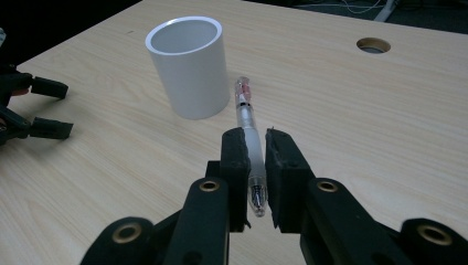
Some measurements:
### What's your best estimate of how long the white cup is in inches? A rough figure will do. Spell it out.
Five inches.

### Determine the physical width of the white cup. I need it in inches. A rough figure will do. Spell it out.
Three inches.

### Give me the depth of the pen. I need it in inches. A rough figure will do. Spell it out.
Four inches.

